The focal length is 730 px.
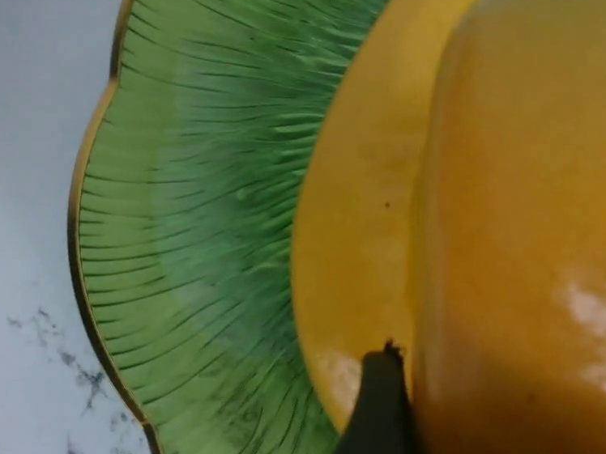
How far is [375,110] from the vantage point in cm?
15.6

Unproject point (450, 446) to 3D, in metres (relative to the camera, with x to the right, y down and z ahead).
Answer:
(0.017, 0.026, 0.086)

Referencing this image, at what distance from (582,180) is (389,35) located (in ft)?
0.285

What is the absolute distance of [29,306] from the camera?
0.242 meters

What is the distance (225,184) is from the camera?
0.209m

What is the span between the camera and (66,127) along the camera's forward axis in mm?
255

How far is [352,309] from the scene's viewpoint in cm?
15.0

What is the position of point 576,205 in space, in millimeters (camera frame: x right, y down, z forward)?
(30, -2, 80)

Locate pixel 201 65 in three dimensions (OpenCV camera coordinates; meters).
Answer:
(-0.029, -0.046, 0.211)

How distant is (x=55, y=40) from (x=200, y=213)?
4.20 inches

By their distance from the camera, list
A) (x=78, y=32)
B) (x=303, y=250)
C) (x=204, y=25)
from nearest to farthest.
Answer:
(x=303, y=250), (x=204, y=25), (x=78, y=32)

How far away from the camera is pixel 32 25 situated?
270 millimetres

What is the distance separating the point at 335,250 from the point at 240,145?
70 millimetres

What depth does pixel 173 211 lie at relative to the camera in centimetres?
20.1

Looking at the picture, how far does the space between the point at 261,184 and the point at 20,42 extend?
12.0cm

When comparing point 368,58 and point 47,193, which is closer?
point 368,58

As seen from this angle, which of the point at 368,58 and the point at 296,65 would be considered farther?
the point at 296,65

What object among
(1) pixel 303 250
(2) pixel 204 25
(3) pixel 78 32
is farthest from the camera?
(3) pixel 78 32

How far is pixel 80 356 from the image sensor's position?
23.4 cm

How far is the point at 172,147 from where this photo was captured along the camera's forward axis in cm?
20.5

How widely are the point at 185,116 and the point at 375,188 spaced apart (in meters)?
0.077

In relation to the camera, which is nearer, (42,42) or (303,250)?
(303,250)

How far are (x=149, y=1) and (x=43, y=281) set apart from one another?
99mm
